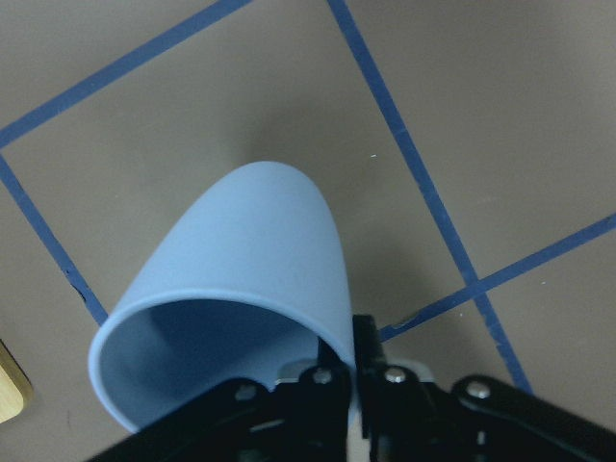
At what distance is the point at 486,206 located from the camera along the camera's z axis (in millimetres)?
301

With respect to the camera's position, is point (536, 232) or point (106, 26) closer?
point (106, 26)

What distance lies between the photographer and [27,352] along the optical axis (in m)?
0.32

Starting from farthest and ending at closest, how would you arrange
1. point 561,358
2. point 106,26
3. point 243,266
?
point 561,358 → point 106,26 → point 243,266

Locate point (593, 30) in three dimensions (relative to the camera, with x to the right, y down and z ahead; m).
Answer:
(0.172, -0.123, 0.277)

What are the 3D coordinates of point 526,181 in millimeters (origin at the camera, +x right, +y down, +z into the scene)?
(139, -32, 298)

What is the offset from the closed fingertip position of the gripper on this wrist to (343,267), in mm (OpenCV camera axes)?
(-1, -24, 10)

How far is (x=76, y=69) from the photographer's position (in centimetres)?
27.9

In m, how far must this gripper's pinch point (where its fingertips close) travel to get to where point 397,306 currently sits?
0.16

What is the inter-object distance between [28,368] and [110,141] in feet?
0.58

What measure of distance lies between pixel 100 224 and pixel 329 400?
248 mm

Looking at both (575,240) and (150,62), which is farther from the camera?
(575,240)

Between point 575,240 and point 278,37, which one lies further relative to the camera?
point 575,240

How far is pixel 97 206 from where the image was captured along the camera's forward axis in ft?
0.98

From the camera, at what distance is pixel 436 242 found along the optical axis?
306 millimetres

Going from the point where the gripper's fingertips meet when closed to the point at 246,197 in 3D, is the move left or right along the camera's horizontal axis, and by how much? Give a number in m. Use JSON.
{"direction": "left", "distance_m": 0.037}

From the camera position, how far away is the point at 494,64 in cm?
28.1

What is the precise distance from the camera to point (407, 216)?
0.30m

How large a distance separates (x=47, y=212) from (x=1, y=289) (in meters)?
0.07

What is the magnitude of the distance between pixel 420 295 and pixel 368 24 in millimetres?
180

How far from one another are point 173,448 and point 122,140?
0.801ft

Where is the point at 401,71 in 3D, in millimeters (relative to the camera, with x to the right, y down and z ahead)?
(54, -99, 282)

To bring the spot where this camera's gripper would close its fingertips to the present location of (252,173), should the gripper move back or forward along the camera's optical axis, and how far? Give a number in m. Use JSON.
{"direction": "forward", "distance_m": 0.031}

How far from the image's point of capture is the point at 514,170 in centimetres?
29.6

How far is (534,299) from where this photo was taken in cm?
31.6

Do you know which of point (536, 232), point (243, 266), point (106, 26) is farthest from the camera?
point (536, 232)

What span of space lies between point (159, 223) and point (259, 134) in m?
0.09
